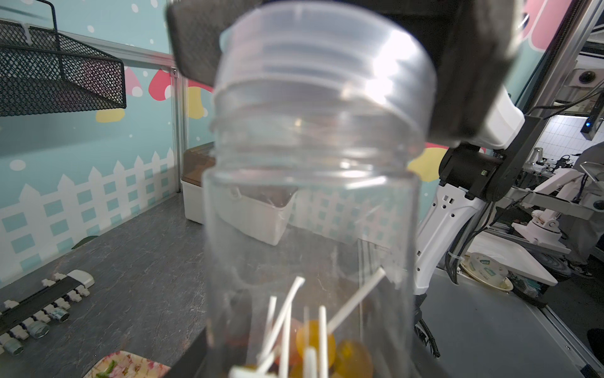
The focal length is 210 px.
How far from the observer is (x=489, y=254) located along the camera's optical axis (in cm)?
81.8

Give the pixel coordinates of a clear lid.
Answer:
(323, 65)

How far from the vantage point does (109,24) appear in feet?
1.647

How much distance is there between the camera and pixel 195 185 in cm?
61.1

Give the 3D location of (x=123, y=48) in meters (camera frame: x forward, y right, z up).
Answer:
(0.526, -0.453, 0.315)

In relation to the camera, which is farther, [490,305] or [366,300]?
[490,305]

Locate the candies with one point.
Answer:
[315, 337]

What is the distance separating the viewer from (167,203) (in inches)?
29.12

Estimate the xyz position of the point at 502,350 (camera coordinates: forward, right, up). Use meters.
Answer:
(0.492, 0.462, -0.366)

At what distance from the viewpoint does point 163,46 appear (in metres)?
0.647

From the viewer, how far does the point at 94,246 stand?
0.521 metres

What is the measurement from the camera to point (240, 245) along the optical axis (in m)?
0.060

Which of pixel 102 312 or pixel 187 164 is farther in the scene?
pixel 187 164

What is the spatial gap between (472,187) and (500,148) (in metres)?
0.068

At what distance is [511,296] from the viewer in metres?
0.660

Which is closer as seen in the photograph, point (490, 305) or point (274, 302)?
point (274, 302)

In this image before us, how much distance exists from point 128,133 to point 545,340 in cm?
124.2

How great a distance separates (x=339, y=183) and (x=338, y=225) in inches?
0.48

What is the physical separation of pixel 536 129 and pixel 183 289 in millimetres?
723
